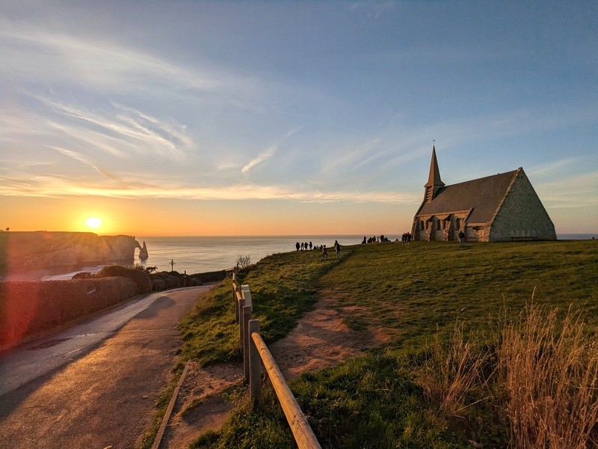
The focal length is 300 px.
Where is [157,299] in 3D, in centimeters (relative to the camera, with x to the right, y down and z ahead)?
(-1064, 564, 2252)

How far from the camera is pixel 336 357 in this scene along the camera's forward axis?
743 cm

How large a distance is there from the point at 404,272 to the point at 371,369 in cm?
1392

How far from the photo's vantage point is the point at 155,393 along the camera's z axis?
709 cm

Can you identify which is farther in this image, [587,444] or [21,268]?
[21,268]

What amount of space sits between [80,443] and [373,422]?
5198mm

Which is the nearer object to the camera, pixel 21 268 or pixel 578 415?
pixel 578 415

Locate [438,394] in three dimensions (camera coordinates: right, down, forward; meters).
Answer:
(2.38, 2.90, 5.11)

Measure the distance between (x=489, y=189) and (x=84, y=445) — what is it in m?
44.1

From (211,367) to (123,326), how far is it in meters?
9.01

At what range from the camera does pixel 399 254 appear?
29156mm

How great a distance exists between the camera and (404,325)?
9.31 m

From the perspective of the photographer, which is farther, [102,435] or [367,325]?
[367,325]

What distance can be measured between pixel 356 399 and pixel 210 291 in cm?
1770

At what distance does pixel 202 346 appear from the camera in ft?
31.2

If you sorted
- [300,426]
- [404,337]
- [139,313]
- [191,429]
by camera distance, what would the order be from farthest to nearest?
1. [139,313]
2. [404,337]
3. [191,429]
4. [300,426]

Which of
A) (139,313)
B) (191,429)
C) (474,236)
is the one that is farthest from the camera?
(474,236)

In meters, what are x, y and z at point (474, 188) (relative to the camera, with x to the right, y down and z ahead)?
(24.12, -4.89, 41.25)

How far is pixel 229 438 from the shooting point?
4.50m

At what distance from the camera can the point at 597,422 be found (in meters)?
4.50

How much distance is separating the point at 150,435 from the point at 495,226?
38.5 meters

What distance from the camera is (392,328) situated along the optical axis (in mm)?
9172

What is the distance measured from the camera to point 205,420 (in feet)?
18.0
